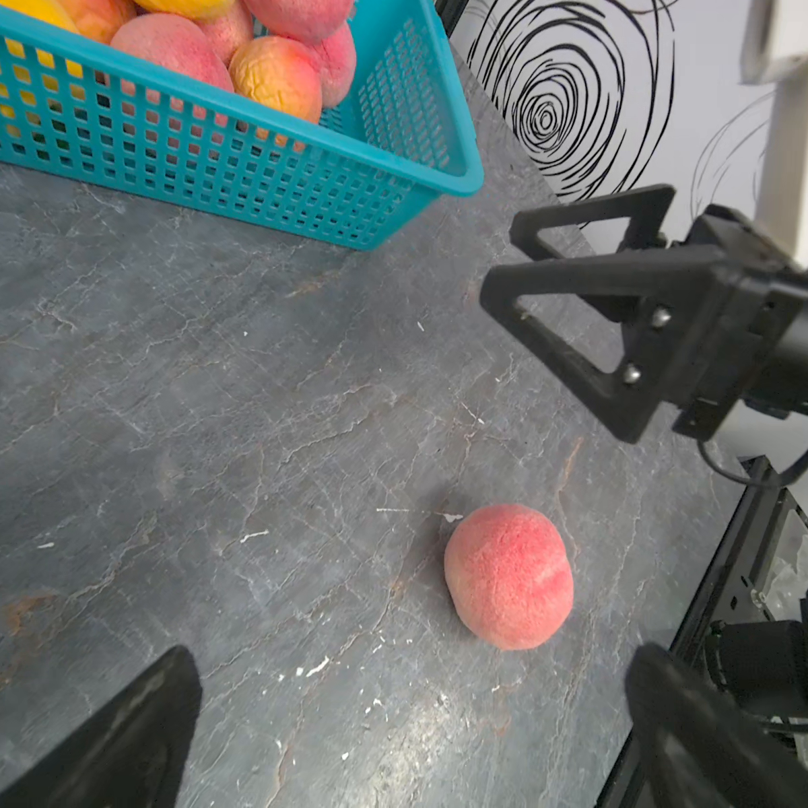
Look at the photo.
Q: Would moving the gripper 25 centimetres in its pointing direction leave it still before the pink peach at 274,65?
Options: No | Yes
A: Yes
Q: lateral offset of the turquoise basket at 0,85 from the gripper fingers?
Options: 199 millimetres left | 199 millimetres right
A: 199 millimetres left
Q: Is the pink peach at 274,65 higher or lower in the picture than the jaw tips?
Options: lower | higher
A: higher
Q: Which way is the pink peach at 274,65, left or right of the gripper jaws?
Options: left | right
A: left
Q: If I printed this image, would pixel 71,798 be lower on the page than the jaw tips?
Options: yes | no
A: yes
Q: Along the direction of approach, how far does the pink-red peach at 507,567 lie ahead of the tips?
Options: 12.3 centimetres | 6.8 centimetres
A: 12.3 centimetres
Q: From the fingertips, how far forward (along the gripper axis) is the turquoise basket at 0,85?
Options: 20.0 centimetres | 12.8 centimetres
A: 20.0 centimetres
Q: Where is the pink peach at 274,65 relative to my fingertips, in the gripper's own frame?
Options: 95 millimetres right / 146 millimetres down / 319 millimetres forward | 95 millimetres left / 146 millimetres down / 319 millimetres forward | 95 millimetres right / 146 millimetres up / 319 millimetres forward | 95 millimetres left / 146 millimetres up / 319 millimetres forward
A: 95 millimetres left / 146 millimetres up / 319 millimetres forward
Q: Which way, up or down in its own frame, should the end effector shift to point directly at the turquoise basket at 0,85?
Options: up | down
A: up
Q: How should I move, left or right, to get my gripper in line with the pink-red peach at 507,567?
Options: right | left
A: right
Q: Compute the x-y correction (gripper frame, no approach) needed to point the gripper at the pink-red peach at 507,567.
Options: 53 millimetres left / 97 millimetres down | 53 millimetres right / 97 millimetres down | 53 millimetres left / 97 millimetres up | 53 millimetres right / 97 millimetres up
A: 53 millimetres right / 97 millimetres down
